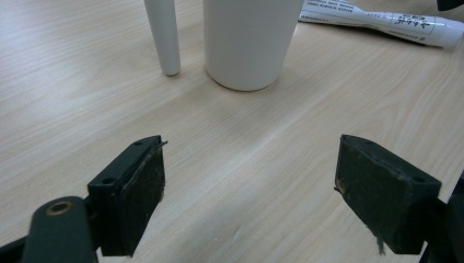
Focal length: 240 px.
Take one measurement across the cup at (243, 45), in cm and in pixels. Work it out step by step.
Actual span ≈ 6.5 cm
Edges: (205, 45), (288, 45)
Span in the image = 288 − 205 = 83 px
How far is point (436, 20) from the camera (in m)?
0.260
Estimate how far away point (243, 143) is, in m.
0.174
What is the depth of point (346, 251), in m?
0.134
